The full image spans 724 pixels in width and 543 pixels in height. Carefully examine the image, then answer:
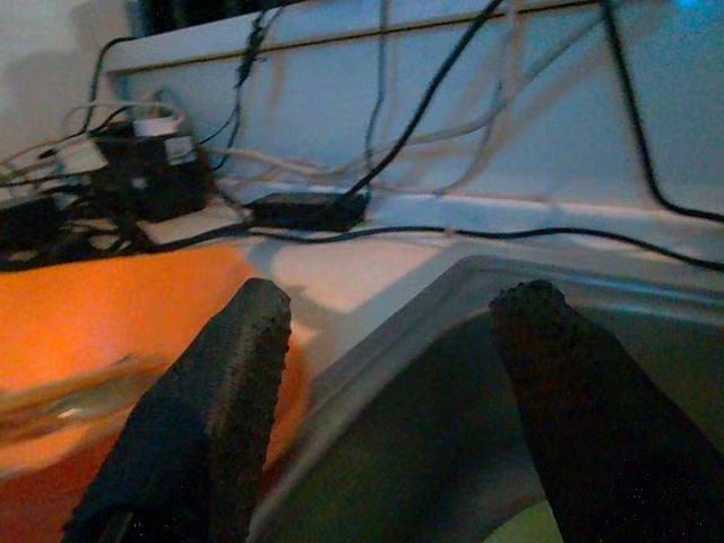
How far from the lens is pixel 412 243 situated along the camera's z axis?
1.481ft

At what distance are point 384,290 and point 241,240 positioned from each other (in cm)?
20.7

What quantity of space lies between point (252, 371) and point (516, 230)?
397 millimetres

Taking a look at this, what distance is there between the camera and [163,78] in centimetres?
67.0

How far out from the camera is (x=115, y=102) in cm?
69.5

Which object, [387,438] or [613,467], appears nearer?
[613,467]

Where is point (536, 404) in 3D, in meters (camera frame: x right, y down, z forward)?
(0.032, 0.026, 0.085)

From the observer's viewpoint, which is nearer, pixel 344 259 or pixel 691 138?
pixel 691 138

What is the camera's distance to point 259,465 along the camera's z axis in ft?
0.256

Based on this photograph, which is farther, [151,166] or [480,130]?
[151,166]

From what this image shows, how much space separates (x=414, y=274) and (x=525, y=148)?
0.502 feet

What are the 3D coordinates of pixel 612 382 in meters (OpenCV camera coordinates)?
(0.038, 0.018, 0.069)

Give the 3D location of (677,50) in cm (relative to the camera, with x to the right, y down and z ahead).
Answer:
(21.8, -14.9, 31.7)

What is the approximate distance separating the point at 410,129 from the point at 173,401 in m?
0.348

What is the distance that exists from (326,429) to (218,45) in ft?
1.664

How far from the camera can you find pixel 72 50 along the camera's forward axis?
67.8 cm

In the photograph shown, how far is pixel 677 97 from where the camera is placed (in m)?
0.326

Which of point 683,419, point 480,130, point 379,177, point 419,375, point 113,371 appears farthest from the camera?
point 379,177

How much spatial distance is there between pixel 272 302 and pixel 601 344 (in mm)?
62

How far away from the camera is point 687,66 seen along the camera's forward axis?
31.7 cm

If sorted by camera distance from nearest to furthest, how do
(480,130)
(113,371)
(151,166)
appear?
(113,371)
(480,130)
(151,166)

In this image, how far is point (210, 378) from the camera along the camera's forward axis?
68mm

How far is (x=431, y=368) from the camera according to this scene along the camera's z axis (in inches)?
11.59
